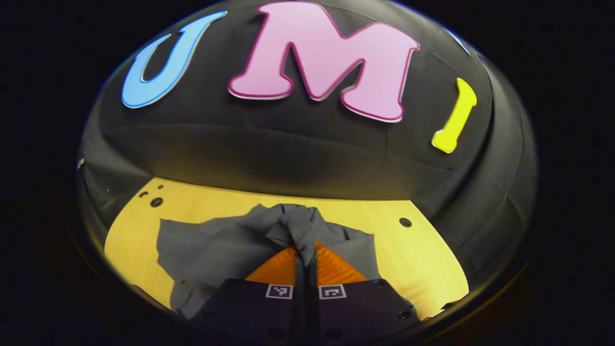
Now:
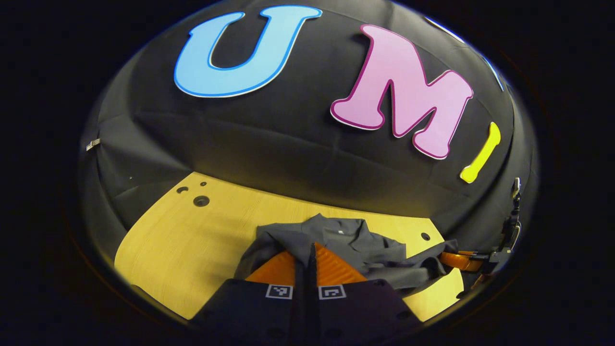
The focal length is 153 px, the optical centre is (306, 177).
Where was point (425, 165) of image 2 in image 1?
[375, 132]
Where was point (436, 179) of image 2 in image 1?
[400, 149]
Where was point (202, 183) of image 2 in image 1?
[160, 186]
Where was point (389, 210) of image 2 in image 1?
[351, 195]
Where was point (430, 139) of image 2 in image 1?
[369, 98]
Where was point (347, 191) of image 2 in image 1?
[286, 176]
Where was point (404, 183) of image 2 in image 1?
[355, 158]
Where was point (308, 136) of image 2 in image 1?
[220, 121]
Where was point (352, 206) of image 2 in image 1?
[306, 193]
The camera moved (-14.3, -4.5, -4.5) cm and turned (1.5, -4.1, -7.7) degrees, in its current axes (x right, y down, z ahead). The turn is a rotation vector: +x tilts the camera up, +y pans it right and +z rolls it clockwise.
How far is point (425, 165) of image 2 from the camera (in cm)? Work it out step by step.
In image 1: (375, 132)
Lens distortion: too large to triangulate
Estimated depth ≈ 33.4 cm
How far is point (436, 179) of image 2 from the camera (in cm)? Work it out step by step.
In image 1: (400, 149)
Lens distortion: too large to triangulate
Estimated depth ≈ 36.2 cm
